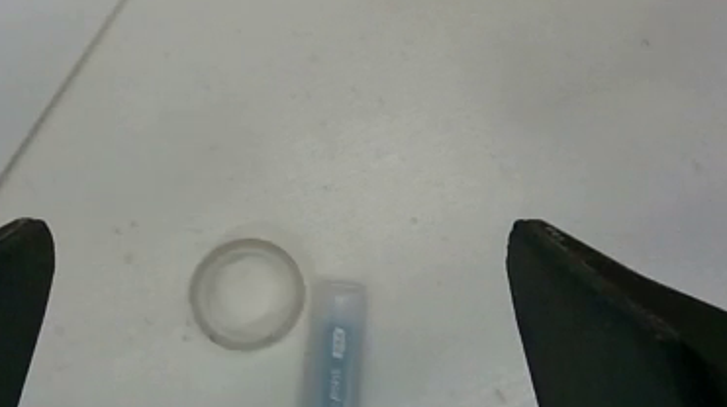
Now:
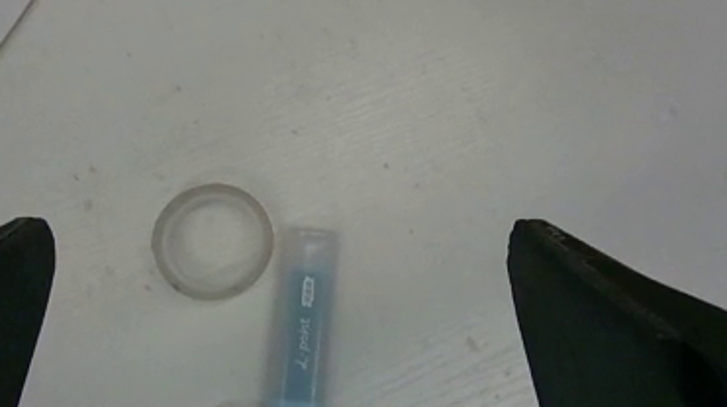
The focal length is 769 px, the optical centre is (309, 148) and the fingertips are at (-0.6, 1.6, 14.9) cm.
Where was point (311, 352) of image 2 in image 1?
[341, 402]
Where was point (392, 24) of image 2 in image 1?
[418, 83]
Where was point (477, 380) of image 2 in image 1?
out of view
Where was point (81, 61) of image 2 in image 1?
[121, 120]
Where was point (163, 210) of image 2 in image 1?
[199, 263]
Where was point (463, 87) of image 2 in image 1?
[487, 143]
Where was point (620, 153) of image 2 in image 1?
[643, 204]
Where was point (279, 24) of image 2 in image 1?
[308, 84]
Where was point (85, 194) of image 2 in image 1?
[126, 248]
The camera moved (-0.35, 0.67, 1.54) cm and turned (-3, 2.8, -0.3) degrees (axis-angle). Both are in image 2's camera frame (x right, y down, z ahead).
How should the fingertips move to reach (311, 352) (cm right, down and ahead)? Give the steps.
Match in image 1: (341, 402)
Lens distortion: small
With the camera's turn undone = (341, 402) rotated by (3, -2.8, 0.3) degrees = (302, 358)
Shift in x = 302 − 311 = -9 px, too small to triangulate
Estimated depth ≈ 32.1 cm
Right of the camera = (x − centre x) × depth / focal length = (311 − 309) × 32.1 / 769 = 0.1 cm
Down from the camera = (y − centre y) × depth / focal length = (352 − 148) × 32.1 / 769 = 8.5 cm
From the fingertips = (right, down, depth) − fingertips = (0.1, 8.5, 32.1) − (-0.6, 1.6, 14.9) = (0.7, 6.9, 17.2) cm
Between the fingers? no
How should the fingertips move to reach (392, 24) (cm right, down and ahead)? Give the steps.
Match in image 1: (418, 83)
Lens distortion: small
With the camera's turn undone = (418, 83) rotated by (3, -2.8, 0.3) degrees = (381, 43)
Shift in y = 43 − 24 = 19 px
Pixels from centre = 43 − 148 = -105 px
Depth = (focal length × move down − pixels from centre × move ahead) / shift = (769 × 0.67 − (-105) × 1.54) / 19 = (515.23 − (-161.7)) / 19 = 676.93 / 19 = 35.6 cm
Right of the camera = (x − centre x) × depth / focal length = (392 − 309) × 35.6 / 769 = 3.8 cm
Down from the camera = (y − centre y) × depth / focal length = (24 − 148) × 35.6 / 769 = -5.7 cm
From the fingertips = (right, down, depth) − fingertips = (3.8, -5.7, 35.6) − (-0.6, 1.6, 14.9) = (4.4, -7.3, 20.7) cm
Between the fingers? no
